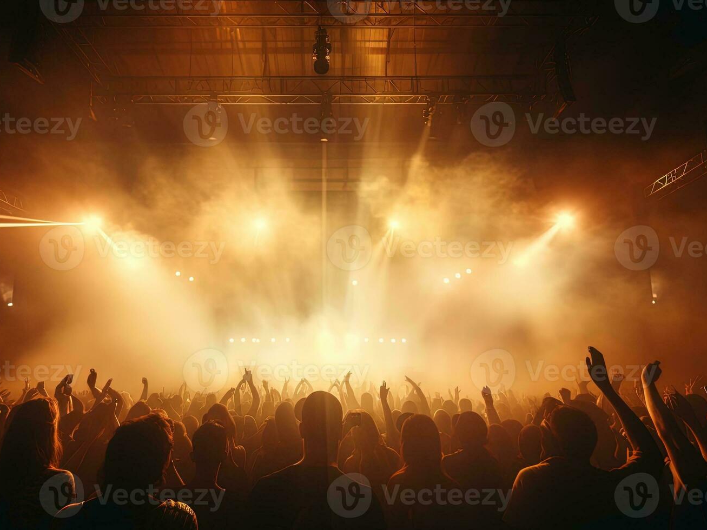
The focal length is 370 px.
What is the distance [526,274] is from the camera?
1429 centimetres

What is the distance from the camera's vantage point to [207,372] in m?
14.9

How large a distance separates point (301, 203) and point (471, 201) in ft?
20.5

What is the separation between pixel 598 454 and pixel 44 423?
4.45 metres

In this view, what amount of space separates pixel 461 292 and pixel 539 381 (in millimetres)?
4216

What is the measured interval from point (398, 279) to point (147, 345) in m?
11.0

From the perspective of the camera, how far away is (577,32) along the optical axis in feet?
24.4

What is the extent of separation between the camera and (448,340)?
16.2 m

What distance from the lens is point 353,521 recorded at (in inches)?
71.0

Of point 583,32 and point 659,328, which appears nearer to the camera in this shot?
point 583,32

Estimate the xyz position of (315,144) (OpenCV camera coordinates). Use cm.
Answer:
(-125, -376, 1128)

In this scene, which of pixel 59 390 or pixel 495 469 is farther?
pixel 59 390

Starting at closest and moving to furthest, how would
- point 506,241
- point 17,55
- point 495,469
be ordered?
point 495,469, point 17,55, point 506,241

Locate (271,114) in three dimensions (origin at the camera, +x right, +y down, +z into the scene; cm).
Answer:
(-237, -426, 1017)

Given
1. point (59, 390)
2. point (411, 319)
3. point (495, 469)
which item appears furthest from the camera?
point (411, 319)

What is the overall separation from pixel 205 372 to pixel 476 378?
11064mm

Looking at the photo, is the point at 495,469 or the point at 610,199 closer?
the point at 495,469

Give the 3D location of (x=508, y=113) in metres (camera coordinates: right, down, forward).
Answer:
(3.89, -3.89, 9.81)

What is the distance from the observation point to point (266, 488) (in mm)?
1877

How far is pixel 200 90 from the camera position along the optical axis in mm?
7764

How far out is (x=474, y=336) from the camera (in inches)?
611

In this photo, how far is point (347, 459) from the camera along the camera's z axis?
3.15 metres

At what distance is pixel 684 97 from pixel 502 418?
8.70 metres
